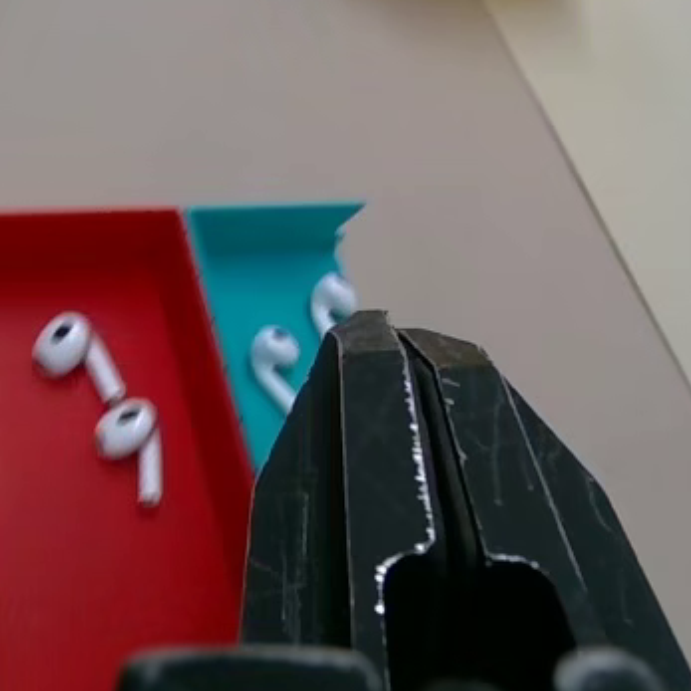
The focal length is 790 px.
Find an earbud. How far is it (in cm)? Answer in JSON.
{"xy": [68, 345], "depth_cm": 22.6}
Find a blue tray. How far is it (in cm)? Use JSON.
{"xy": [263, 255], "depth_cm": 28.5}
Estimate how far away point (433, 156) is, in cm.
36.2
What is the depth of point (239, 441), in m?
0.225
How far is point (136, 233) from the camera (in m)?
0.246
